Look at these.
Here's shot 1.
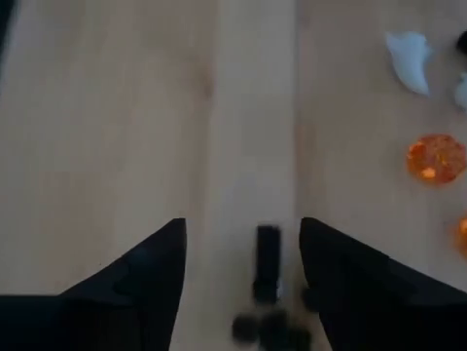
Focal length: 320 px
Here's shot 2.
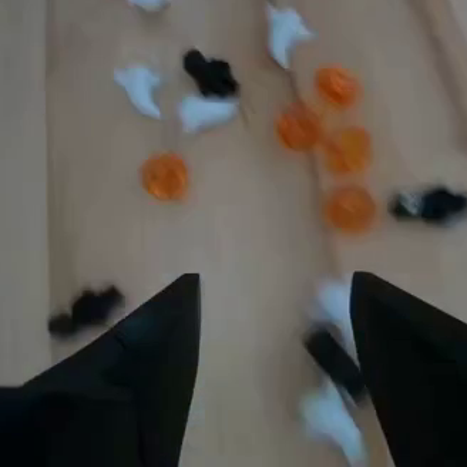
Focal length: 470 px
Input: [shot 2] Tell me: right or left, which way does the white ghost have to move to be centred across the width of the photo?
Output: right
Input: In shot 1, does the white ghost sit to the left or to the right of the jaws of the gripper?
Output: right
